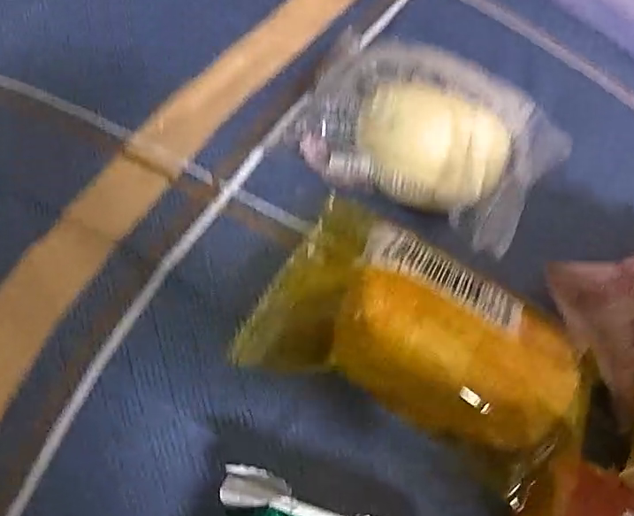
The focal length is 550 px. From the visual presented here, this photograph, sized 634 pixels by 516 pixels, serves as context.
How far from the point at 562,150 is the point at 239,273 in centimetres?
14.6

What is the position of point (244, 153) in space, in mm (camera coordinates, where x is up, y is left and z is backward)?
(42, 27, -210)

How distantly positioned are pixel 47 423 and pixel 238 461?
61 mm

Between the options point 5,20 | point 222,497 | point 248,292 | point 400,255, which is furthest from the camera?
point 5,20

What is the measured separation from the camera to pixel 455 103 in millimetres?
187

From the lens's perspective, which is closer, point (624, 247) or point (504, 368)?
point (504, 368)

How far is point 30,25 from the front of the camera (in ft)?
0.768

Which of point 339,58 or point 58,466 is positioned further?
point 339,58

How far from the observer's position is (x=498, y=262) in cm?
21.0

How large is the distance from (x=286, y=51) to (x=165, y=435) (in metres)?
0.182

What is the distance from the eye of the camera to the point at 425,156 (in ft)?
0.605

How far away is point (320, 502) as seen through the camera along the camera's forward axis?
0.151 meters

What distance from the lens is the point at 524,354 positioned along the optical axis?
147 millimetres

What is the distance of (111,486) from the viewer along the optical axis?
0.461 feet

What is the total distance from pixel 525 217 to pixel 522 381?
103mm

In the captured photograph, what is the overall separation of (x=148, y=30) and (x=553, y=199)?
203 mm

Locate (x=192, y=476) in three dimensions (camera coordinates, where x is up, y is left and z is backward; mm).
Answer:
(-64, 36, -147)

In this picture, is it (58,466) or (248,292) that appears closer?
(58,466)

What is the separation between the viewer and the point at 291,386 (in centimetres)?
16.7

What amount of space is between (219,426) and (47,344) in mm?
62

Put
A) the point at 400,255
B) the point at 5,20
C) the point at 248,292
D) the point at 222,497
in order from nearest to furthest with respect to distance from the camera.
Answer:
the point at 222,497 → the point at 400,255 → the point at 248,292 → the point at 5,20

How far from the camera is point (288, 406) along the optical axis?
16.4 cm

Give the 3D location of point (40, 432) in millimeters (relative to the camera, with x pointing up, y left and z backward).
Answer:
(-51, 84, -143)
